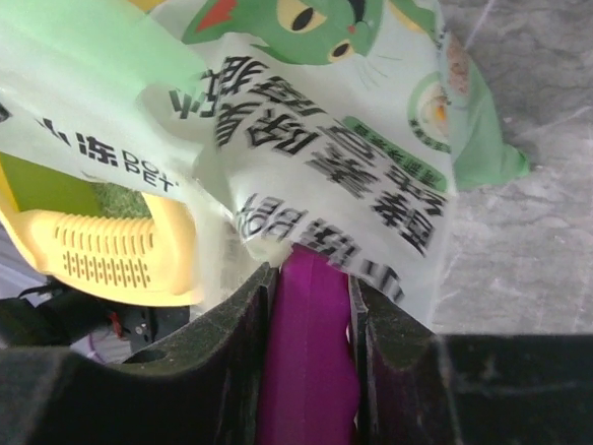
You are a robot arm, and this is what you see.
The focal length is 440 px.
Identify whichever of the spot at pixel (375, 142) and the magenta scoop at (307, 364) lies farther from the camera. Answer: spot at pixel (375, 142)
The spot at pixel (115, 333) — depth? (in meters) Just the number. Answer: 0.586
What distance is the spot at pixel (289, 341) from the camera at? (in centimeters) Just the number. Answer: 10.8
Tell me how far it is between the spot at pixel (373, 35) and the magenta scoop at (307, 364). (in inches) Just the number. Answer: 6.2
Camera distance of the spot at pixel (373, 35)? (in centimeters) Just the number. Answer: 20.0
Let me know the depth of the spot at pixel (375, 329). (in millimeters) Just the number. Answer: 89
